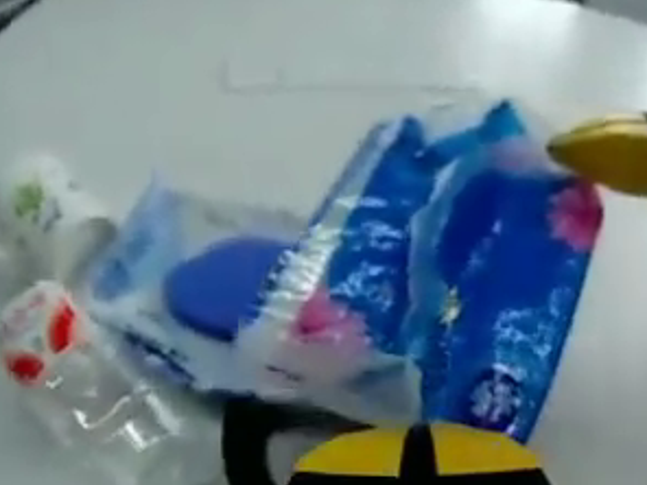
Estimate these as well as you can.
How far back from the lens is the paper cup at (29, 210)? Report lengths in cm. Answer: 23.9
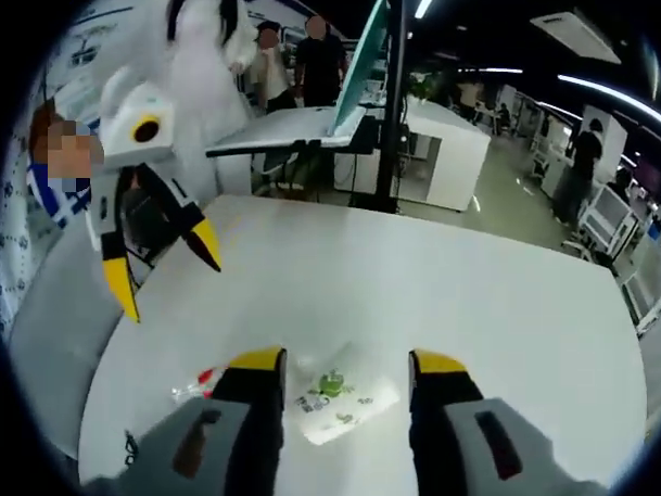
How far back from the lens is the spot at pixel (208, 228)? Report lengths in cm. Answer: 19.0
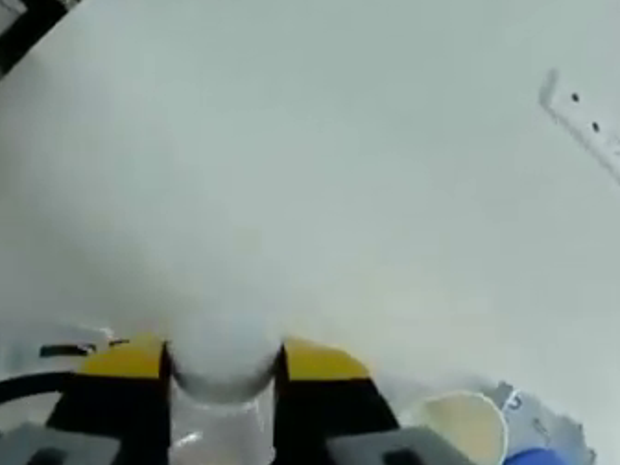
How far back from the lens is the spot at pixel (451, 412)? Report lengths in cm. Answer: 17.3
